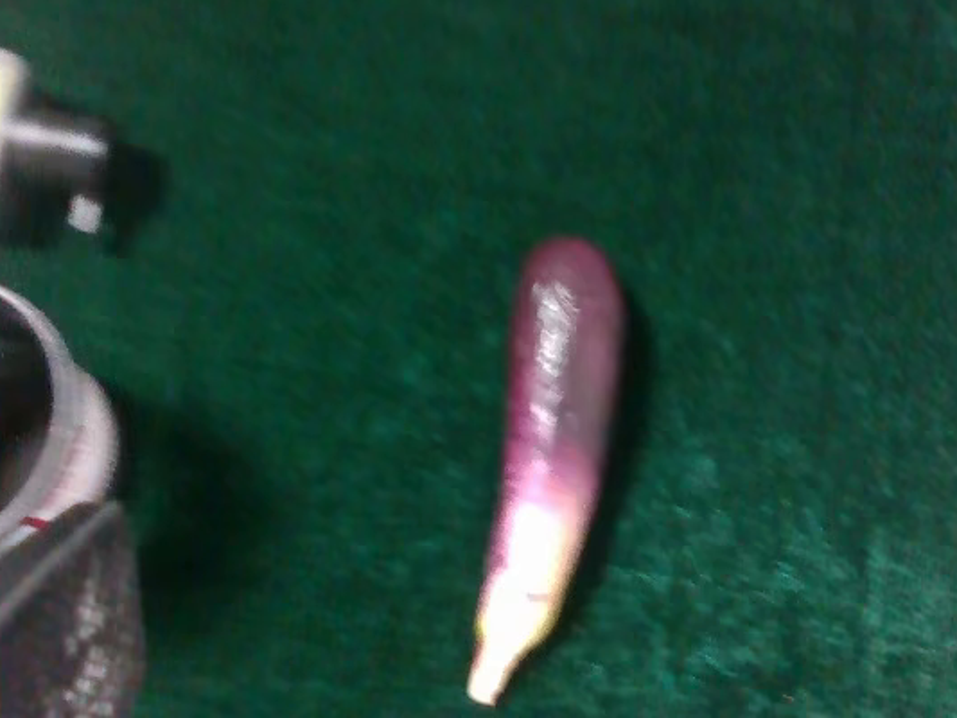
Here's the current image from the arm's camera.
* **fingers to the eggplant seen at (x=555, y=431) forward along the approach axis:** 246 mm
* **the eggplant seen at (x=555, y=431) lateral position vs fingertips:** right: 17 mm
